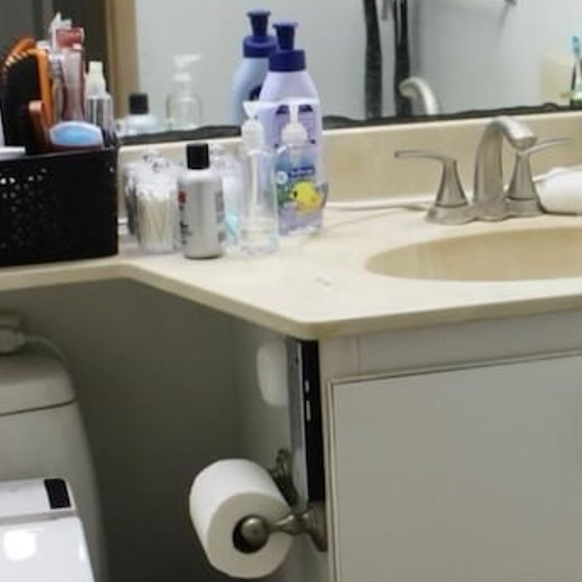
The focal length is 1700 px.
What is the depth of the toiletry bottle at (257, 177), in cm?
205.7
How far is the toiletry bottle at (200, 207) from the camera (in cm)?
197.3
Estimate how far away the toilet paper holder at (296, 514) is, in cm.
185.7
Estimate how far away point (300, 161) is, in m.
2.084
